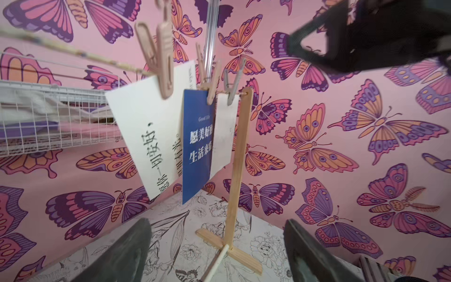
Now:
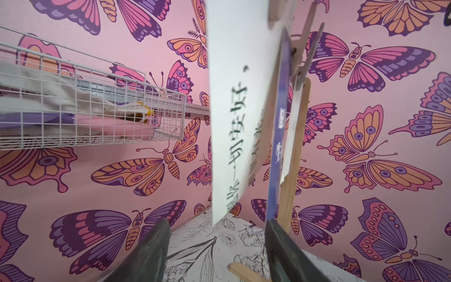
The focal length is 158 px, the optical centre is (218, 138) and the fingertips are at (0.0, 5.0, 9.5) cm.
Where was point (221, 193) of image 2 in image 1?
[150, 185]
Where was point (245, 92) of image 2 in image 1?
[153, 133]
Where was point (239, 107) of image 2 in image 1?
[151, 141]
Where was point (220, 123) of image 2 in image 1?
[137, 151]
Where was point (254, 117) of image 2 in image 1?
[168, 140]
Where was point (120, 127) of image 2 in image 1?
[95, 131]
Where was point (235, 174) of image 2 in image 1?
[160, 172]
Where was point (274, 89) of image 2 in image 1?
[181, 124]
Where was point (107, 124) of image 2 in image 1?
[84, 129]
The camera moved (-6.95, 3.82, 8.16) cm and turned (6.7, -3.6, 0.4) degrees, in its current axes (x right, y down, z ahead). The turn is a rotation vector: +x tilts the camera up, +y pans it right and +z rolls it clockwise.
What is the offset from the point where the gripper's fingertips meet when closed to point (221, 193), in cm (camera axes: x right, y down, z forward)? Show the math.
Same point in image 1: (150, 185)
Lens distortion: small
Corrected for the turn = (150, 185) rotated by (-6.7, 3.6, -0.4) degrees = (159, 205)
Parallax in x = 159 - 221 = -62 px
Pixels from centre = 159 - 218 = -59 px
Depth = (focal length * move right - pixels from centre * move ahead) / parallax = (158 * (-6.95) - (-59) * 8.16) / (-62) = (-1098.1 - (-481.44)) / (-62) = -616.66 / (-62) = 9.9 cm
Right of the camera ≈ 0.2 cm
Down from the camera ≈ 3.3 cm
Offset = (right, down, depth) - fingertips = (0.2, 3.3, 9.9) - (0.0, 5.0, 9.5) = (0.2, -1.7, 0.4) cm
Between the fingers? maybe
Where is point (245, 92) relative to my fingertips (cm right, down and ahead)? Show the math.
Same point in image 1: (153, 133)
Lens distortion: small
Corrected for the turn = (153, 133) rotated by (-6.7, 3.6, -0.4) degrees = (164, 152)
Parallax in x = 164 - 245 = -81 px
Pixels from centre = 164 - 218 = -54 px
Depth = (focal length * move right - pixels from centre * move ahead) / parallax = (158 * (-6.95) - (-54) * 8.16) / (-81) = (-1098.1 - (-440.64)) / (-81) = -657.46 / (-81) = 8.1 cm
Right of the camera ≈ 1.4 cm
Down from the camera ≈ -2.2 cm
Offset = (right, down, depth) - fingertips = (1.4, -2.2, 8.1) - (0.0, 5.0, 9.5) = (1.4, -7.2, -1.4) cm
Between the fingers? no
